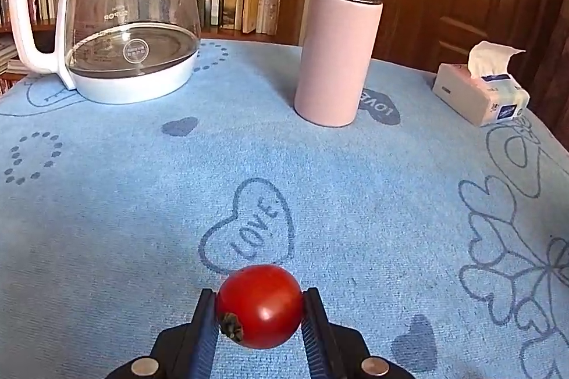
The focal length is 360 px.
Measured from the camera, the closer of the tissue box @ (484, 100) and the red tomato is the red tomato.
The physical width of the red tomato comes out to 2.8 cm.
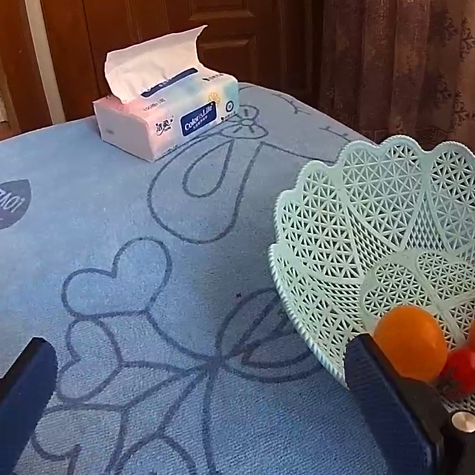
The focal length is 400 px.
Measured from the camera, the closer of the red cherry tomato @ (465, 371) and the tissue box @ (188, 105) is the red cherry tomato.
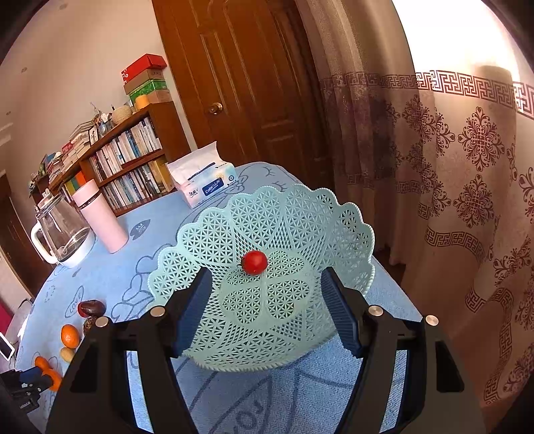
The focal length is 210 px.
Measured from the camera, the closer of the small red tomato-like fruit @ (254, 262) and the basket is the basket.
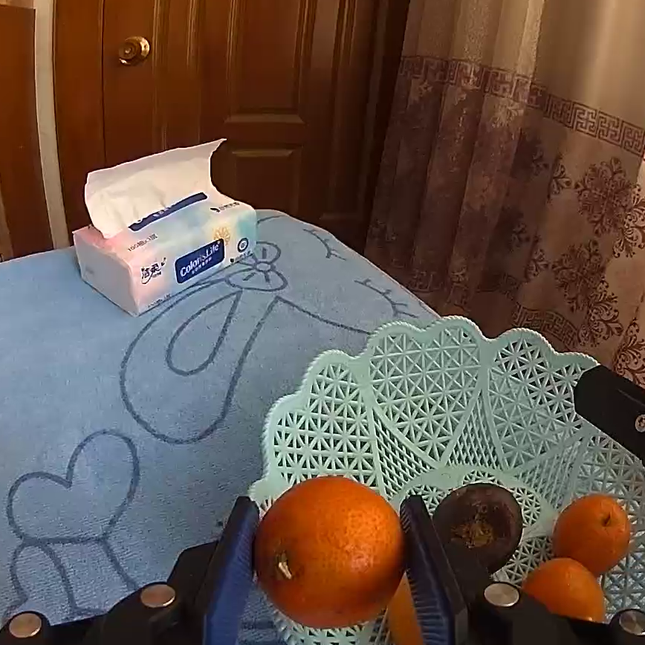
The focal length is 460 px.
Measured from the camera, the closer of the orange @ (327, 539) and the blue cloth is the orange.
